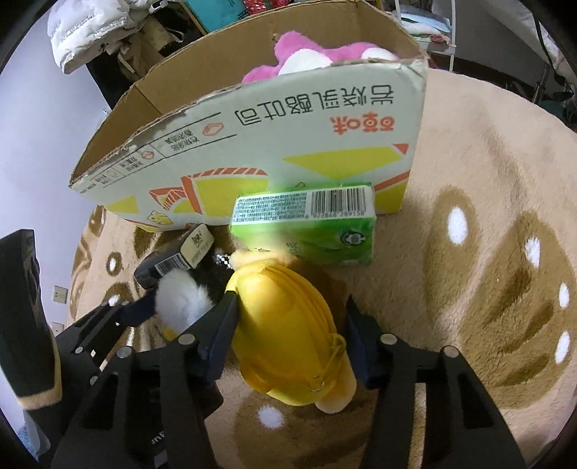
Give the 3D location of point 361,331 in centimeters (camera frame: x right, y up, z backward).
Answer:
(3.1, -3.8, -8.4)

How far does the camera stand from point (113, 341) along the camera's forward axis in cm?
11.0

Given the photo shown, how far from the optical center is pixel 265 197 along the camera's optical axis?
119mm

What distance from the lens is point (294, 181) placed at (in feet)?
0.372

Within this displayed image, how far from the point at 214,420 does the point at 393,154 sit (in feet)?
0.742

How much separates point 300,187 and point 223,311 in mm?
73

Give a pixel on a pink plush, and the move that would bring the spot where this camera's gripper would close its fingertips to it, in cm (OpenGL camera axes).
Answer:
[314,54], offset (1.4, 14.1, 3.6)

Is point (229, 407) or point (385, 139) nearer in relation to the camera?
point (385, 139)

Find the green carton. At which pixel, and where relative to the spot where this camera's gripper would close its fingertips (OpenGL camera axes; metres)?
(307, 224), offset (0.008, 0.044, 0.024)

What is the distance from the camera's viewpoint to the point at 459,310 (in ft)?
0.352

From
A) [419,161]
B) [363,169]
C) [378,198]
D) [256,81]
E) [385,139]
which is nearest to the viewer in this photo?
[256,81]

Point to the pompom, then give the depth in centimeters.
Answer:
[180, 298], 13.1 centimeters

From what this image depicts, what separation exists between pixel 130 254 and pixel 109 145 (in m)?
0.128

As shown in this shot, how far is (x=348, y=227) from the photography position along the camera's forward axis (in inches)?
3.96

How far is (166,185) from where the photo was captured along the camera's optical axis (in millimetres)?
120

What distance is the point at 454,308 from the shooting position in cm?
10.9

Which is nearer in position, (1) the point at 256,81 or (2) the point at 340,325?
(1) the point at 256,81

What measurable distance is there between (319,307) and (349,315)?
0.052 ft

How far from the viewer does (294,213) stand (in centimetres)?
10.9

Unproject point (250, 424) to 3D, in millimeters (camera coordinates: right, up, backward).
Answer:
(-29, -143, -127)

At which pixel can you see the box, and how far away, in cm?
(252, 144), 8.8 cm

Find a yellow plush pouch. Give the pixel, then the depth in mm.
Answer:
(289, 336), 90 mm
